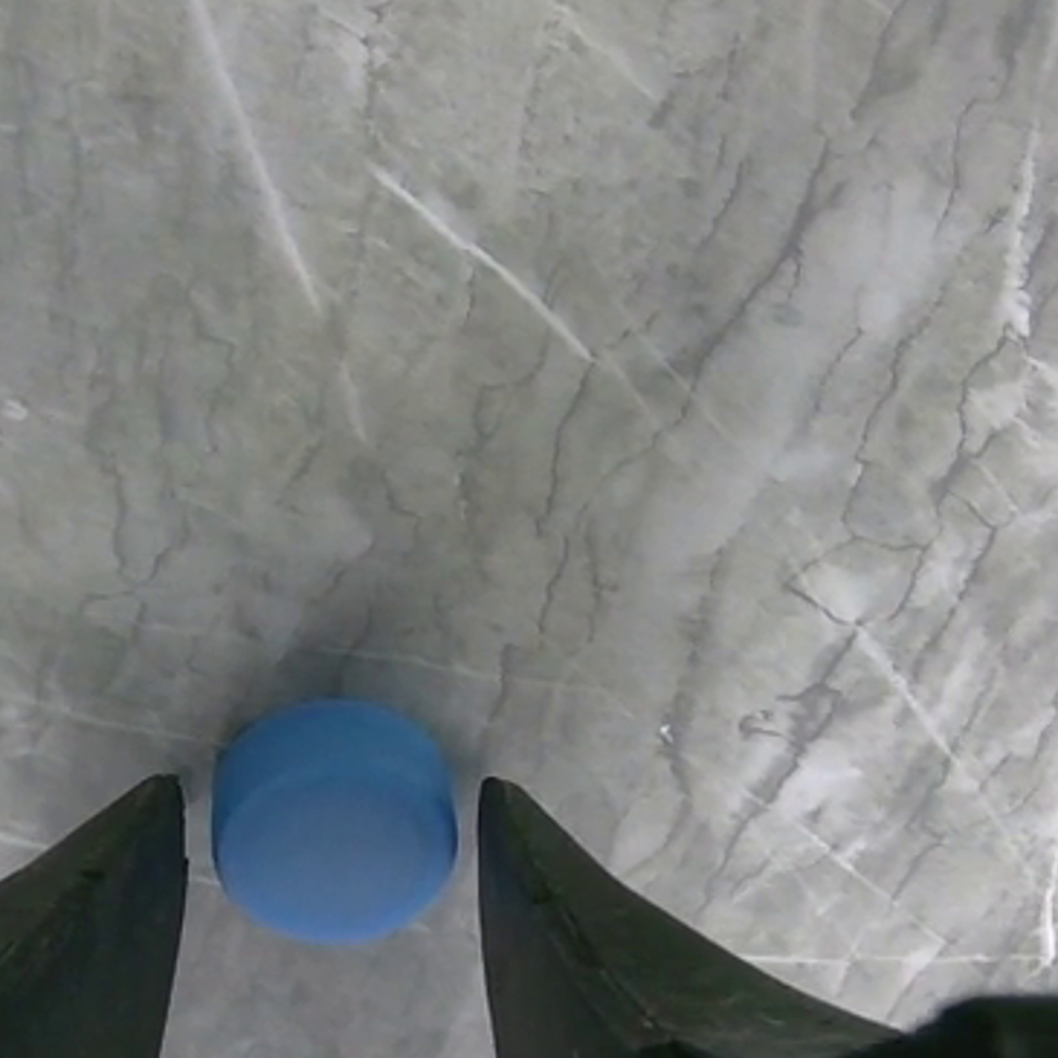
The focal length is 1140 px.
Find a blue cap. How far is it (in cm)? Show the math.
Location: (334, 818)
Edge pixels: (213, 821), (456, 821)
Span in pixels = 456 − 213 = 243 px
True span ≈ 3.0 cm
Distance from the camera = focal length × true span ÷ span in pixels = 1140 × 3.0 ÷ 243 = 14.1 cm
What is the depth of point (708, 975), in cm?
8.3
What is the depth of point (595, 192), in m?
0.12
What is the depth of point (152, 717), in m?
0.15
